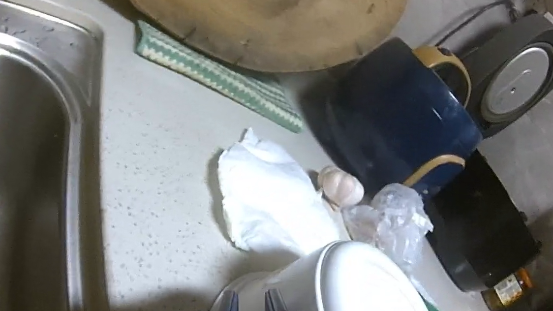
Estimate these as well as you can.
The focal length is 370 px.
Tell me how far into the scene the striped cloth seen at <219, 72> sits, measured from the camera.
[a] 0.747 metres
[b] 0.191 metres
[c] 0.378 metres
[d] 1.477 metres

[c] 0.378 metres

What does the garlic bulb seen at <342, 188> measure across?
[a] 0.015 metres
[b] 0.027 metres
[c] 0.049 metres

[c] 0.049 metres

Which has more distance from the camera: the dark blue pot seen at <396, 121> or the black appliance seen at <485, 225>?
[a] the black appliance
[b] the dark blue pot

[a] the black appliance

